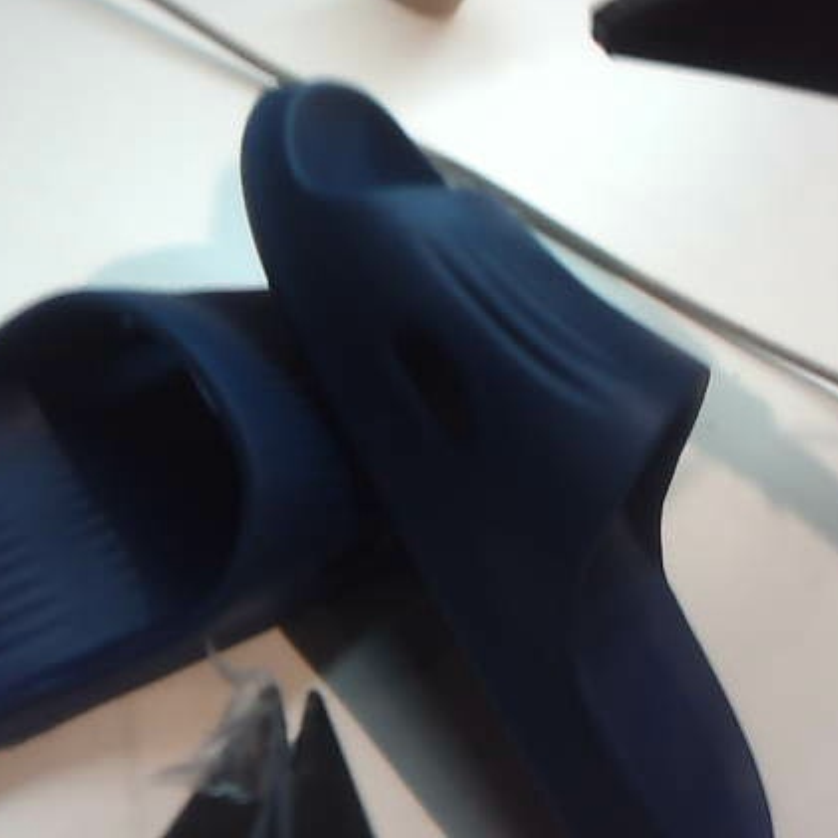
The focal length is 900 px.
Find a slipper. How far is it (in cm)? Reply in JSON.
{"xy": [514, 419], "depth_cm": 22.7}
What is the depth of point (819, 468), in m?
0.426
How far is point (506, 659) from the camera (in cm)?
24.3
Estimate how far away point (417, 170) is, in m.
0.288
